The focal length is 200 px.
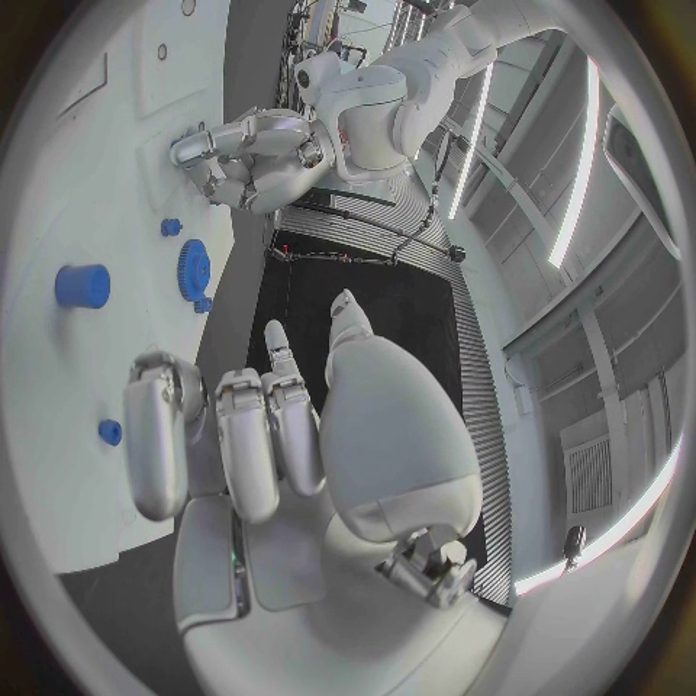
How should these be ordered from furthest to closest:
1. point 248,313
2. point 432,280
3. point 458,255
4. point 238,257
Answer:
point 432,280 > point 458,255 > point 248,313 > point 238,257

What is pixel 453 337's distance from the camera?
1.209 m

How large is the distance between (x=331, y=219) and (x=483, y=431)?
5.107 feet

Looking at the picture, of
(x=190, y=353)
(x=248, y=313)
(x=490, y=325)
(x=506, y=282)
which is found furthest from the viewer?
(x=506, y=282)

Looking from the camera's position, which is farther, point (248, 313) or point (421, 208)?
point (421, 208)

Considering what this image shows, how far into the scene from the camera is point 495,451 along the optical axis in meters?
1.079

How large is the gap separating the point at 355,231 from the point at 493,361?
1516 mm

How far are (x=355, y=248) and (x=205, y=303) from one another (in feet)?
3.299

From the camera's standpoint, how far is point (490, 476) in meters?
1.007

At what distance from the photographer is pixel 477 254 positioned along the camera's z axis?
216.1 centimetres

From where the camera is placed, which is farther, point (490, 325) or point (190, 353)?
point (490, 325)

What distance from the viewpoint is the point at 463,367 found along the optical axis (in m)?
1.248

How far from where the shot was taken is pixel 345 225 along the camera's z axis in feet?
3.862

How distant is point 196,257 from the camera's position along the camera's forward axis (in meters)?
0.185

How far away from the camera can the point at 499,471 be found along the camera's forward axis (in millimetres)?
1032

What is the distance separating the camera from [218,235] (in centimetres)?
25.6

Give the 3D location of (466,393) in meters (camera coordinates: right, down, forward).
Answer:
(0.861, 0.255, 1.179)

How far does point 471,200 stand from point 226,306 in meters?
3.953

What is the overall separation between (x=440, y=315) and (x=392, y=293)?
1.257 ft

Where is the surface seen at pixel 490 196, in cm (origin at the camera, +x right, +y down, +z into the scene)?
(248.7, -202.1, 232.1)

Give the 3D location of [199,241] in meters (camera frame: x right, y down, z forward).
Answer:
(-0.173, -0.104, 0.188)

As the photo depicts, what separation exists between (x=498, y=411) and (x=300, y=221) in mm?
1793
